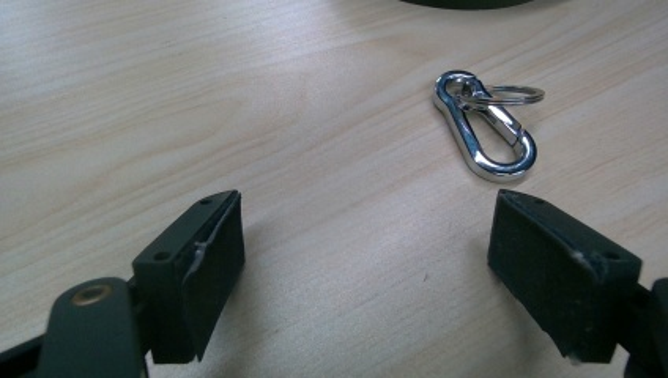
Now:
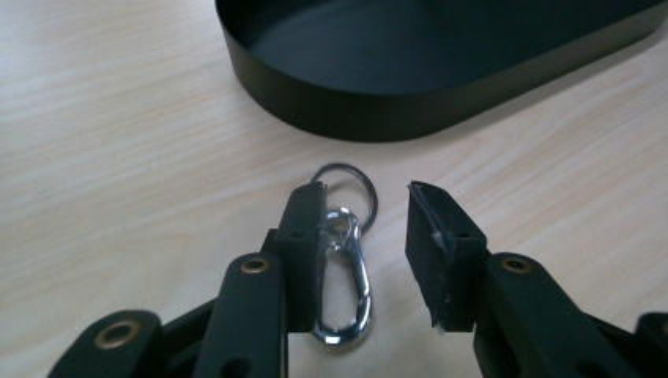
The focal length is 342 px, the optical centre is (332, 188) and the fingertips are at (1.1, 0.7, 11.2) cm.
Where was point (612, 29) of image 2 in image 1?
out of view
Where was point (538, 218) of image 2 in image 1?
[627, 69]
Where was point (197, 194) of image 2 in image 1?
[308, 44]
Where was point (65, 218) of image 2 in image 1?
[191, 60]
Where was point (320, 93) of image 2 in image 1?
out of view
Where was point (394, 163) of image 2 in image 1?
[488, 24]
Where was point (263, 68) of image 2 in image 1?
out of view
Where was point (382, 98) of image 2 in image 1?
out of view
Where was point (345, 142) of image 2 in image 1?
[439, 9]
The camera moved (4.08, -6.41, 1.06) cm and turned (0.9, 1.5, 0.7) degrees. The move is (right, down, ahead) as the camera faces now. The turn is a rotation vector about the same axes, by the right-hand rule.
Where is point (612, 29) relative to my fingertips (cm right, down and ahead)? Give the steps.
In image 1: out of view, so can't triangulate
Estimated depth ~ 16.4 cm
Right of the camera = (x - centre x) * depth / focal length = (612 - 332) * 16.4 / 342 = 13.4 cm
Down from the camera = (y - centre y) * depth / focal length = (29 - 188) * 16.4 / 342 = -7.6 cm
Offset = (right, down, depth) - fingertips = (13.4, -7.6, 16.4) - (1.1, 0.7, 11.2) = (12.3, -8.3, 5.2) cm
Is that point where the fingertips would close? no
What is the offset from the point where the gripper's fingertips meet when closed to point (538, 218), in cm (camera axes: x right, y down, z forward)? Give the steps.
In image 1: (627, 69)
Lens distortion: small
Corrected for the turn = (627, 69) rotated by (-0.9, -1.5, -0.7) degrees = (609, 74)
Shift in y = 74 - 218 = -144 px
Pixels from centre = 74 - 188 = -114 px
Depth = (focal length * move down - pixels from centre * move ahead) / shift = (342 * (-6.41) - (-114) * 1.06) / (-144) = (-2192.22 - (-120.84)) / (-144) = -2071.38 / (-144) = 14.4 cm
Right of the camera = (x - centre x) * depth / focal length = (538 - 332) * 14.4 / 342 = 8.7 cm
Down from the camera = (y - centre y) * depth / focal length = (218 - 188) * 14.4 / 342 = 1.3 cm
Offset = (right, down, depth) - fingertips = (8.7, 1.3, 14.4) - (1.1, 0.7, 11.2) = (7.6, 0.6, 3.2) cm
Is that point where the fingertips would close? no
